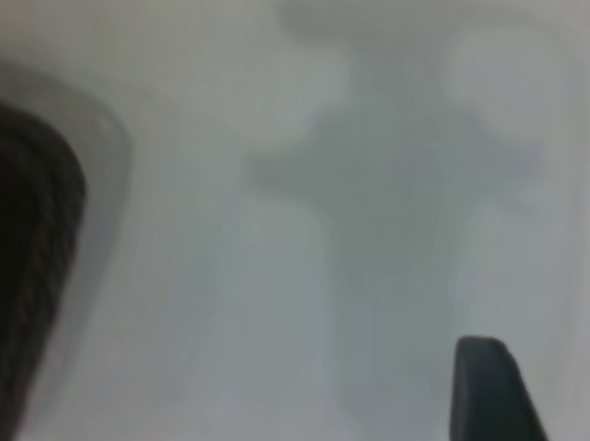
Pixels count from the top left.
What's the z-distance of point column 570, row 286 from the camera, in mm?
412
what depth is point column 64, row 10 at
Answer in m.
0.365
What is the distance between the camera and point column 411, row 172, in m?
0.393
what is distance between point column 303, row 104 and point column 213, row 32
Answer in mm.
59
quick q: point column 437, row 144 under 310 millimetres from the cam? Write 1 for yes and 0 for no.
0
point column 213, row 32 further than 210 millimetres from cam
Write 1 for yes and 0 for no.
1
